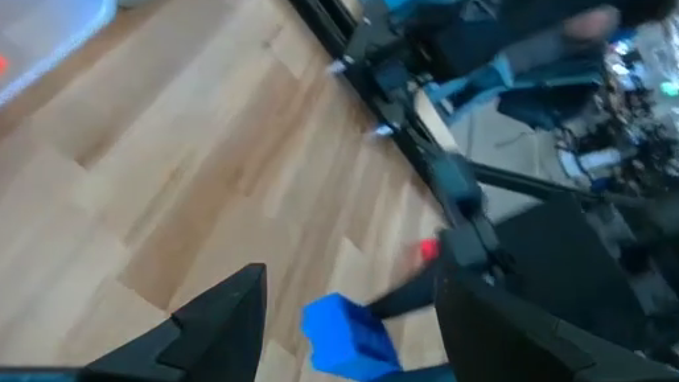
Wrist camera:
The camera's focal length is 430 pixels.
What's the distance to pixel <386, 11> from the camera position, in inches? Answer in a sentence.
From where the picture was taken, pixel <386, 11> is about 25.5 in away.
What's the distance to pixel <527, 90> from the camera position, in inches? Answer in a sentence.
From where the picture was taken, pixel <527, 90> is about 19.8 in away.
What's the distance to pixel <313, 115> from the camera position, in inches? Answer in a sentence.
From where the picture was taken, pixel <313, 115> is about 18.7 in away.
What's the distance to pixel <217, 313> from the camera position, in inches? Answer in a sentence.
From where the picture was taken, pixel <217, 313> is about 2.9 in away.
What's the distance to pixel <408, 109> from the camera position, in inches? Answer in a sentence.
From where the picture was taken, pixel <408, 109> is about 23.7 in away.
